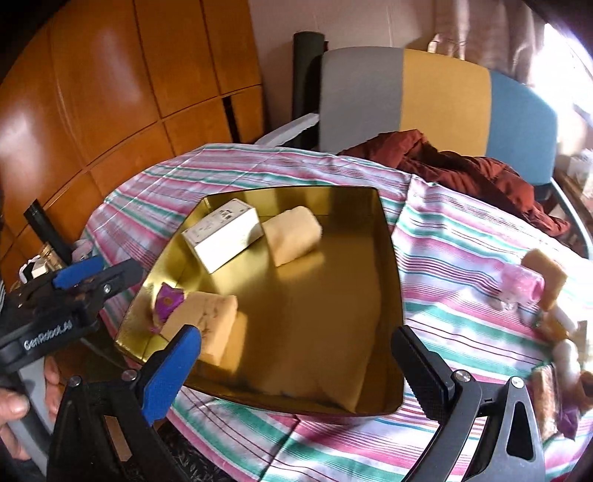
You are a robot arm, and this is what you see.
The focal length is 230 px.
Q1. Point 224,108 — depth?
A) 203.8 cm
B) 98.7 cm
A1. B)

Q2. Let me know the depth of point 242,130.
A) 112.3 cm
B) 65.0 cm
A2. A)

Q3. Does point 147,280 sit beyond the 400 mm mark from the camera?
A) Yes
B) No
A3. B)

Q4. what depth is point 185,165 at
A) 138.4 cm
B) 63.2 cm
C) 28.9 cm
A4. B)

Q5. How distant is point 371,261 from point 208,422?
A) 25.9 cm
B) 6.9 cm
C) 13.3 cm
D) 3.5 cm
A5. A)

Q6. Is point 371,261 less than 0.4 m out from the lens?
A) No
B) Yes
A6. B)

